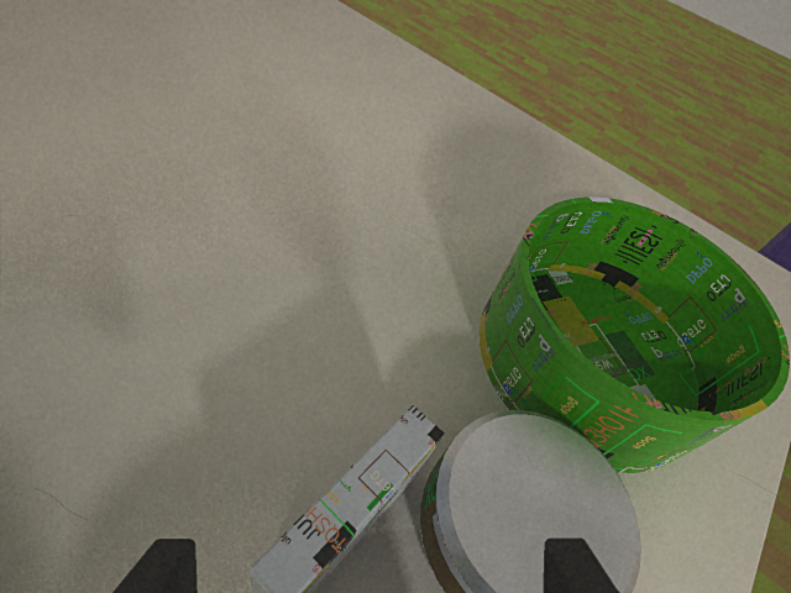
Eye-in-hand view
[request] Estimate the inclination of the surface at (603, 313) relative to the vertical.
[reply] Roughly 90°
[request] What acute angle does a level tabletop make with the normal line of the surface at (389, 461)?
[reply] Roughly 90°
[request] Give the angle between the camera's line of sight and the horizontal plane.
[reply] Roughly 50°
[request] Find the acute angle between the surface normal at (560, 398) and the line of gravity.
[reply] Roughly 90°
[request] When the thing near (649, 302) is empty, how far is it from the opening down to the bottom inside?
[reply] Roughly 5.9 centimetres
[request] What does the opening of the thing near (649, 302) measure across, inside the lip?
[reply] Roughly 12.8 centimetres
